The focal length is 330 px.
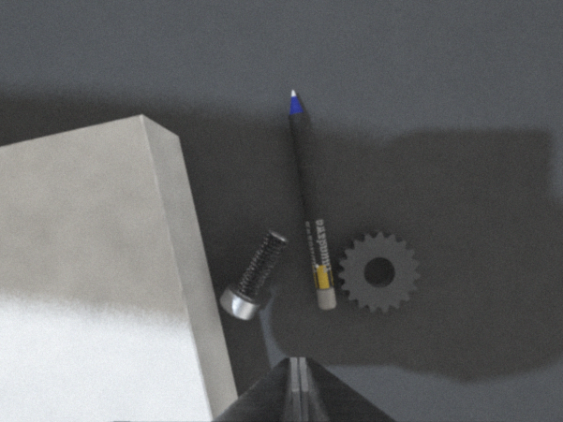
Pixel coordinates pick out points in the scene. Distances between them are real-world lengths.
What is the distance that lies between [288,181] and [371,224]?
0.155 ft

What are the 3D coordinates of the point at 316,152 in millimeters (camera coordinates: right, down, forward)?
(18, -29, 169)

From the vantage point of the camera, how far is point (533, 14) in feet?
0.545

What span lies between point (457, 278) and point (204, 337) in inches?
5.05

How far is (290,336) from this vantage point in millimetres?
172

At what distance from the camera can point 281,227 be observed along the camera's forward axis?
0.558 feet

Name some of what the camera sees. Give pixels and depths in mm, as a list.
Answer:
- box [93, 286]: 126 mm
- gear [395, 279]: 163 mm
- pen [311, 205]: 161 mm
- bolt [253, 278]: 157 mm

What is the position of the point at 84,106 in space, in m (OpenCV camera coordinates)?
(-0.101, -0.053, 0.169)

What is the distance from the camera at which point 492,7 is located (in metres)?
0.166

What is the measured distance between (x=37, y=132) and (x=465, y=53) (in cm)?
22.0

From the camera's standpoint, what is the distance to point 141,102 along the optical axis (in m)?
0.168

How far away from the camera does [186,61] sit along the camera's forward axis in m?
0.168

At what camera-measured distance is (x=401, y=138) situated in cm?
16.8

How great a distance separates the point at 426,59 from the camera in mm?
167

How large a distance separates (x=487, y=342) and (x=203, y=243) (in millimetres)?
155
